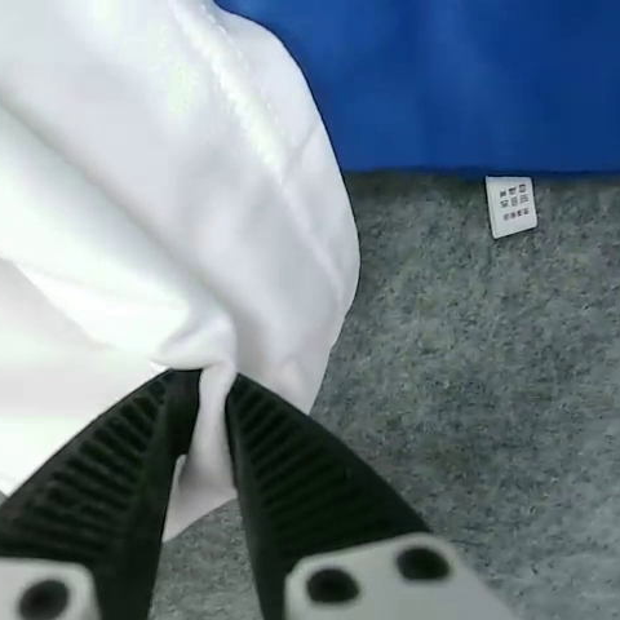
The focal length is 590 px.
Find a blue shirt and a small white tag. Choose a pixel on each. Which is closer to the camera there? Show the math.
Blue shirt: at (483, 79), depth ~ 15.2 cm
Small white tag: at (512, 206), depth ~ 17.6 cm
Depths: 15.2 < 17.6
Closer to the camera: blue shirt
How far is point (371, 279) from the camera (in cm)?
18.3
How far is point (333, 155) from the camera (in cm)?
14.9
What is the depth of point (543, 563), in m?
0.224
